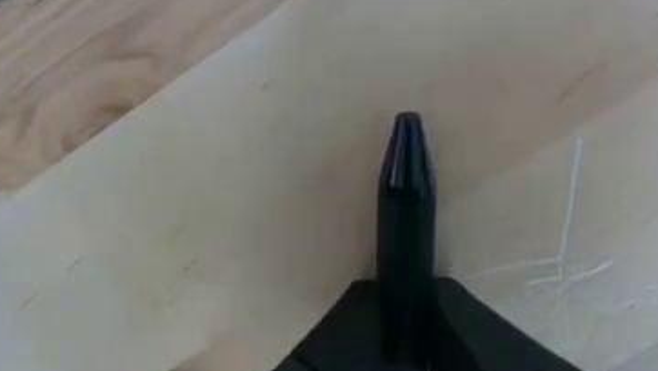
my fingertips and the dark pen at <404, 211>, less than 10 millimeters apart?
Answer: no
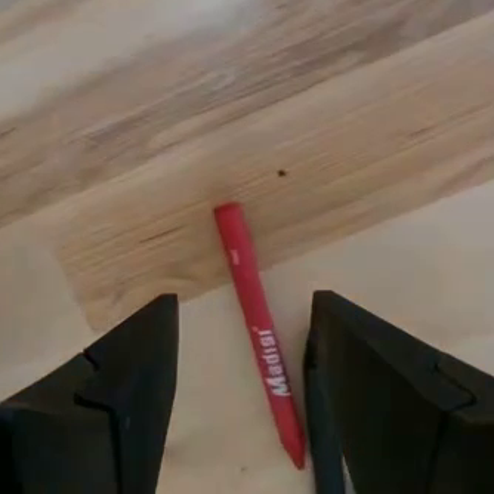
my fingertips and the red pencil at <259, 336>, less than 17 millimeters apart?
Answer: no
